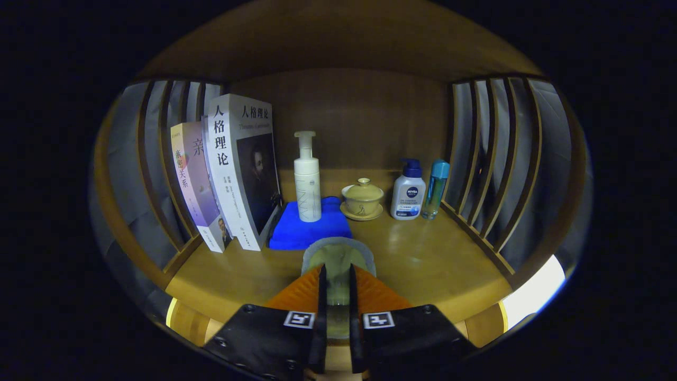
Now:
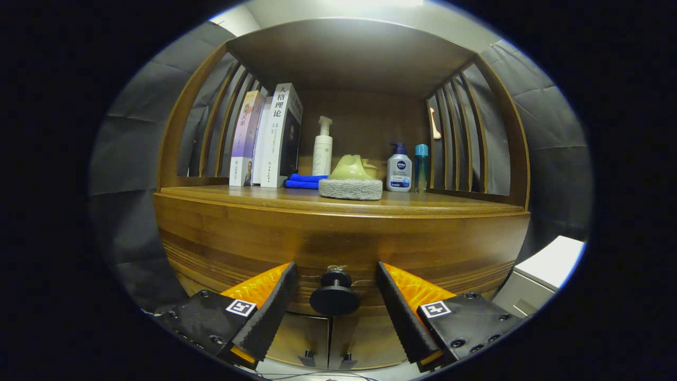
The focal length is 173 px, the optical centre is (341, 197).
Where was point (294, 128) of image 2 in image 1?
[261, 153]
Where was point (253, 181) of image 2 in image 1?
[232, 235]
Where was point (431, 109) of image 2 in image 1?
[460, 101]
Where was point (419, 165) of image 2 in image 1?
[434, 188]
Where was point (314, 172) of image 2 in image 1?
[301, 211]
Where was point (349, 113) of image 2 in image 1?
[339, 102]
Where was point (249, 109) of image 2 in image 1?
[182, 160]
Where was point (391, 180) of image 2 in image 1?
[397, 210]
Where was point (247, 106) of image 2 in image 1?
[178, 155]
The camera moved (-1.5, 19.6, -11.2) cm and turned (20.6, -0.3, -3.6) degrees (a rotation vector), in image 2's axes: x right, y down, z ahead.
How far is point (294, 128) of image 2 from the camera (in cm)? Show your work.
In image 1: (261, 153)
Lens distortion: too large to triangulate
Estimated depth: about 39.1 cm
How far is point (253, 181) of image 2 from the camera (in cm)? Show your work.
In image 1: (232, 235)
Lens distortion: too large to triangulate
Estimated depth: about 33.6 cm
